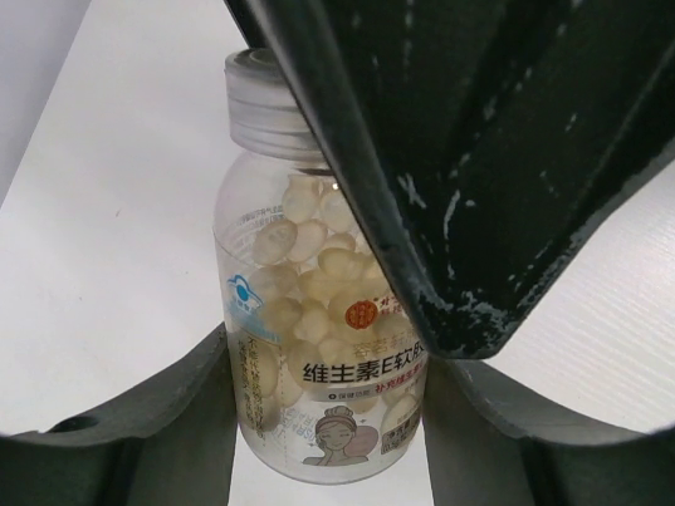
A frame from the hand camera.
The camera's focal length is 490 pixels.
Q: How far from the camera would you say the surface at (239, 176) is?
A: 98mm
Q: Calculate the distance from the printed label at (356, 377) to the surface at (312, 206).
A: 37mm
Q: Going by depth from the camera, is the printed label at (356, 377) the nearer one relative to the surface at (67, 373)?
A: Yes
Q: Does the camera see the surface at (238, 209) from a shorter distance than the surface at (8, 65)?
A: Yes
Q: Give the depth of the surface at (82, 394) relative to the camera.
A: 531mm
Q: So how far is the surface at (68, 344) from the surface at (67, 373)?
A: 32mm
